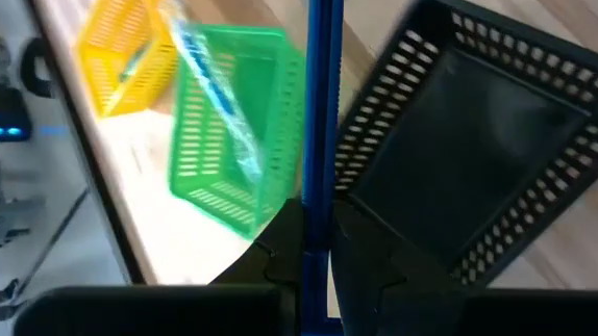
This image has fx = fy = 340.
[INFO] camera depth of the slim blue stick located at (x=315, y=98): 9.2 centimetres
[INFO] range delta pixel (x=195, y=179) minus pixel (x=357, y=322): 23.7 centimetres
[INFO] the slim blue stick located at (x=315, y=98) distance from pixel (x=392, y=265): 4.8 centimetres
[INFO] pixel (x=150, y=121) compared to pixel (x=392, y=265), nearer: Pixel (x=392, y=265)
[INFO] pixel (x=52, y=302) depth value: 3.3 centimetres
